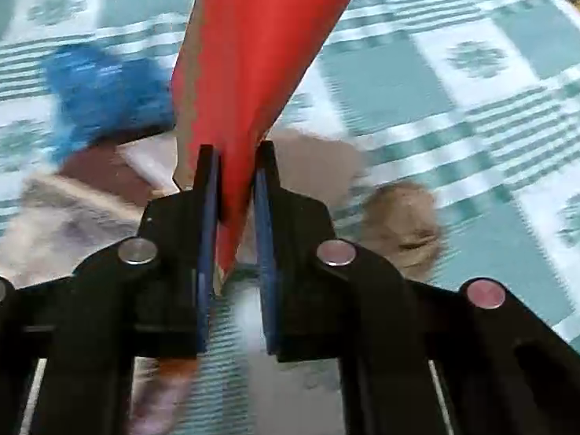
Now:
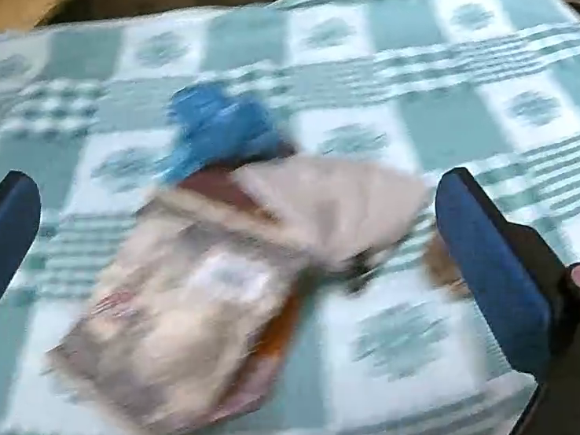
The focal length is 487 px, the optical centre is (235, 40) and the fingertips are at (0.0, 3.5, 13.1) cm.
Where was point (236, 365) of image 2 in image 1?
[142, 383]
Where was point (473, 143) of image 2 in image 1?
[410, 101]
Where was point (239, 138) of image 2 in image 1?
[125, 106]
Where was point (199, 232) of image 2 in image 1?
[84, 225]
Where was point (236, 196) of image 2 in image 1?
[126, 179]
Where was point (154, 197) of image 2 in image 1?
[31, 182]
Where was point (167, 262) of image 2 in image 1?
[48, 263]
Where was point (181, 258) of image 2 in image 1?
[63, 258]
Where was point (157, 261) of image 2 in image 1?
[35, 262]
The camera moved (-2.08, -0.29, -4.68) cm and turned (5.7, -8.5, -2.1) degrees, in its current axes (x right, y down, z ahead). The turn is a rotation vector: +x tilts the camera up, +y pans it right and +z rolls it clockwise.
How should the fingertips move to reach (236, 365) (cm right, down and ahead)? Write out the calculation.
Same point in image 1: (142, 383)
Lens distortion: too large to triangulate
Depth by eye ≈ 17.2 cm
Right of the camera ≈ 0.1 cm
Down from the camera ≈ 13.7 cm
From the fingertips = (right, down, depth) - fingertips = (0.1, 13.7, 17.2) - (0.0, 3.5, 13.1) = (0.1, 10.2, 4.1) cm
Between the fingers? no
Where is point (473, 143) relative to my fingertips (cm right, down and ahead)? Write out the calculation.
Same point in image 1: (410, 101)
Lens distortion: too large to triangulate
Depth by eye ≈ 31.6 cm
Right of the camera ≈ 17.2 cm
Down from the camera ≈ 7.5 cm
From the fingertips = (right, down, depth) - fingertips = (17.2, 7.5, 31.6) - (0.0, 3.5, 13.1) = (17.2, 4.0, 18.5) cm
Between the fingers? no
